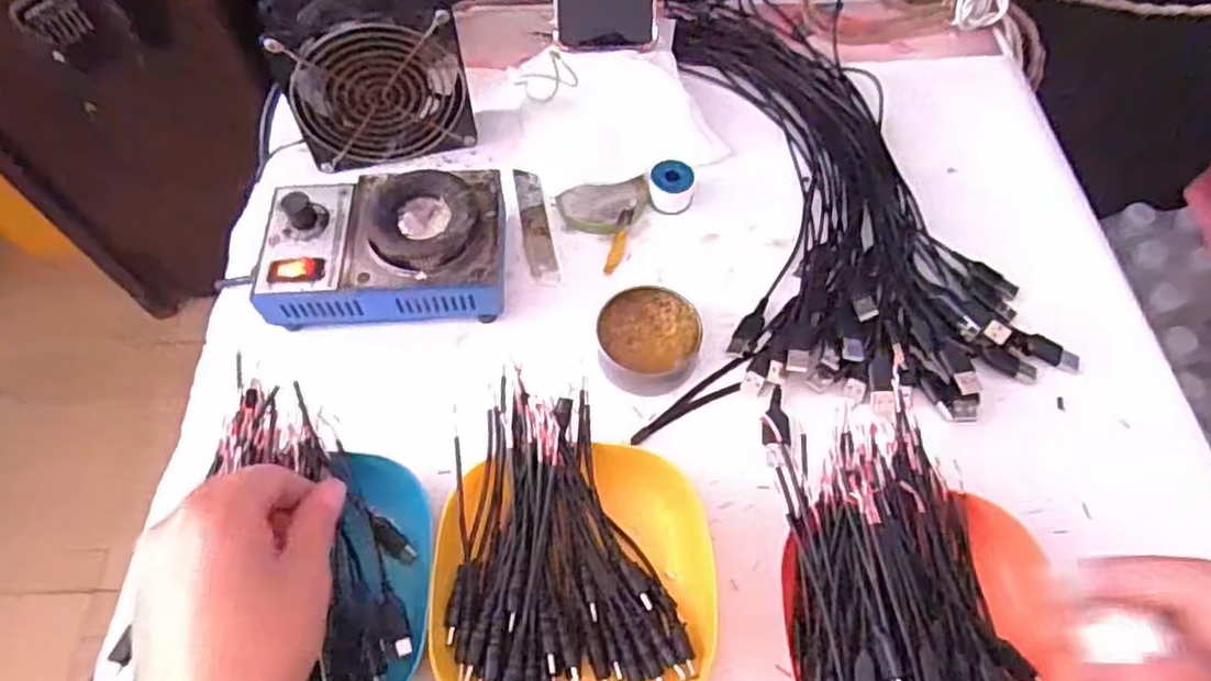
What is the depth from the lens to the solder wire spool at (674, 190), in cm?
52.1
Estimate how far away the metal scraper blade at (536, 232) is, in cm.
52.1
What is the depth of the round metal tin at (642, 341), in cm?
45.8
